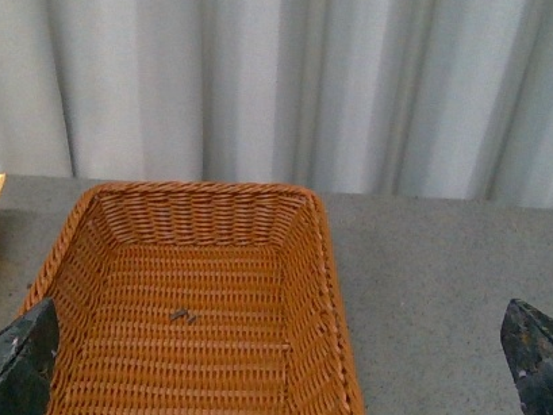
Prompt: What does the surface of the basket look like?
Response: It has a woven texture made of many thin horizontal strands.

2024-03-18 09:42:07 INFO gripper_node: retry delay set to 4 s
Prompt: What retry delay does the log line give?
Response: The log line gives a retry delay of 4 s.

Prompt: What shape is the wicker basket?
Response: Roughly rectangular with rounded corners

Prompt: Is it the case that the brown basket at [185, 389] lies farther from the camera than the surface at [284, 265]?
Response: No

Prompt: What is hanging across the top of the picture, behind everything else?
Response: A pale curtain

